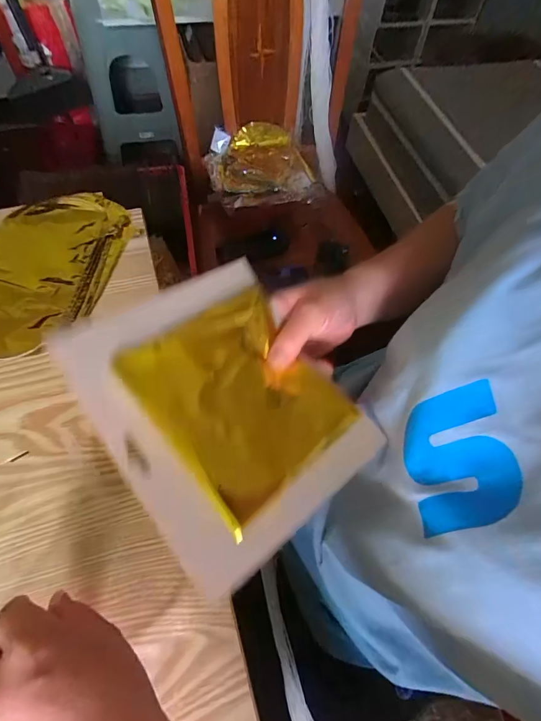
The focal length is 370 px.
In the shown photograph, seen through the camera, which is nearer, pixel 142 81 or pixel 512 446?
pixel 512 446

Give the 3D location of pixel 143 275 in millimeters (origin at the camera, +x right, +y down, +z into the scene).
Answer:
(-141, -95, 409)

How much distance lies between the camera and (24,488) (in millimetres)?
306

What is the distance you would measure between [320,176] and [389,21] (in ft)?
4.724

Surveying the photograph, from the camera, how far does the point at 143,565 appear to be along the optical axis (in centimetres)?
28.2

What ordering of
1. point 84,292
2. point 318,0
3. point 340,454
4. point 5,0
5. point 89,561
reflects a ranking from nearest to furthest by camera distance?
point 340,454
point 89,561
point 84,292
point 318,0
point 5,0

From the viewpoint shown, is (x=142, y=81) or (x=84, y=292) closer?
(x=84, y=292)

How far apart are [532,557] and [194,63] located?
6.447ft

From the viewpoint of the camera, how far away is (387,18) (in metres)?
1.829

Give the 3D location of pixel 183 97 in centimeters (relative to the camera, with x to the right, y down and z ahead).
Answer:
(-23.2, -70.3, 98.6)

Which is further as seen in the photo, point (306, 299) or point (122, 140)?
point (122, 140)

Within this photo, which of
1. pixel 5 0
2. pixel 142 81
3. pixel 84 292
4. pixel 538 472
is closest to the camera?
pixel 538 472

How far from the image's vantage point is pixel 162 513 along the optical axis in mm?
218

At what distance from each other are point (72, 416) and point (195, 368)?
0.513 ft

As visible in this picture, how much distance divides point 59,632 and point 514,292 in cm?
30.4

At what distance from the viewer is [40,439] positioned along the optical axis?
1.067 ft

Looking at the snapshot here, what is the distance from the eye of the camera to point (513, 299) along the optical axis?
0.202 meters

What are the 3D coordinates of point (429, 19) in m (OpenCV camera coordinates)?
(0.834, -1.792, 1.945)

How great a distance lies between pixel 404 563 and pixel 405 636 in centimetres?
14.6

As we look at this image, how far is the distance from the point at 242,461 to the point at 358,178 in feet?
6.341

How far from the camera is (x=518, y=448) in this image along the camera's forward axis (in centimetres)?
19.0

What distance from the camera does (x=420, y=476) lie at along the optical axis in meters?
0.223

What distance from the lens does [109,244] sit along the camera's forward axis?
43.1 centimetres
